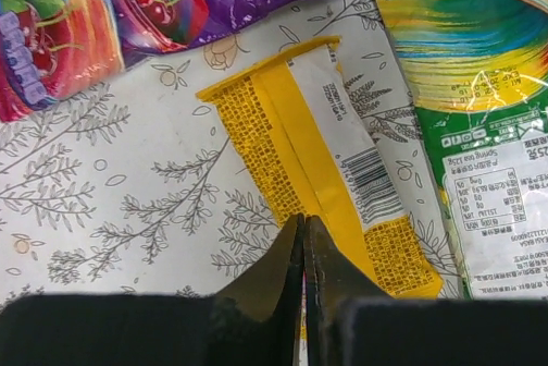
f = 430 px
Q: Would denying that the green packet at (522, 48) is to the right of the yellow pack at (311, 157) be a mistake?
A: yes
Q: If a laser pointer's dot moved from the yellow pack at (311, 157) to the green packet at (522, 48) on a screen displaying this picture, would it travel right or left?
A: right
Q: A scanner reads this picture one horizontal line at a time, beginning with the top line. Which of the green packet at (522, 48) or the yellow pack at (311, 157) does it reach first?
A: the green packet
